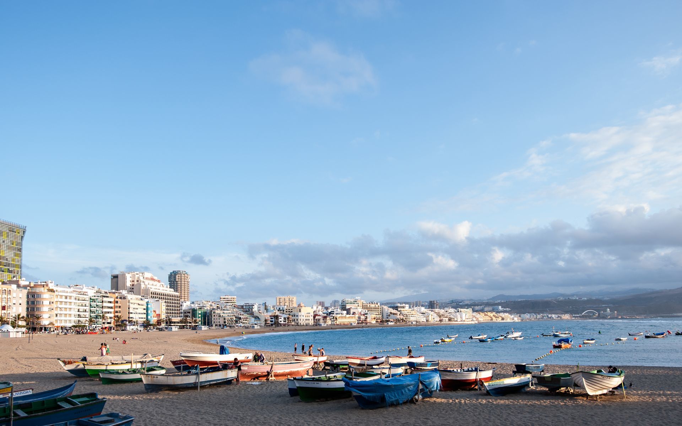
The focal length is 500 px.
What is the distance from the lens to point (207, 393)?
2553cm

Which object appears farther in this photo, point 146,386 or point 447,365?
point 447,365

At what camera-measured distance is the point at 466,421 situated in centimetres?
1912

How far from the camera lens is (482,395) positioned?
24406mm

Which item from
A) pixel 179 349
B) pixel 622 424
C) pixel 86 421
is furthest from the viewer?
pixel 179 349

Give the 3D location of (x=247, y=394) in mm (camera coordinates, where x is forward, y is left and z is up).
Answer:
(25359, 4793, -9303)

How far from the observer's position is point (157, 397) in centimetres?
2417

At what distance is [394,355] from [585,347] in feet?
104

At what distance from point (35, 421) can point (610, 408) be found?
21.6 metres

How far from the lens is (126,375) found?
91.9ft

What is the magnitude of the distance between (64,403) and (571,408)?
773 inches

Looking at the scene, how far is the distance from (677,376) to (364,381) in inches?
919

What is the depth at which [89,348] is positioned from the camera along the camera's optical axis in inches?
2662

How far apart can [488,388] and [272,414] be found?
34.3 ft

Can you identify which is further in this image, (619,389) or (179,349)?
(179,349)

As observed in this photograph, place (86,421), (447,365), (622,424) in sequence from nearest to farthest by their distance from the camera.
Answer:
(86,421) < (622,424) < (447,365)

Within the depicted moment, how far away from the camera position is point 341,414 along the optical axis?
20578mm

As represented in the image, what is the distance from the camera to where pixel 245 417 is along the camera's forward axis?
19.9m

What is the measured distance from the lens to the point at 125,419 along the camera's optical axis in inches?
578

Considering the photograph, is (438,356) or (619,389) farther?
(438,356)

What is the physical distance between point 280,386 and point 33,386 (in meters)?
13.4

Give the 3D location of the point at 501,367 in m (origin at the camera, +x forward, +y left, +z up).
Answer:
(38.69, -12.56, -12.08)

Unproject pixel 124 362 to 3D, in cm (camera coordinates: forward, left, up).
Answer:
(3042, 1328, -920)
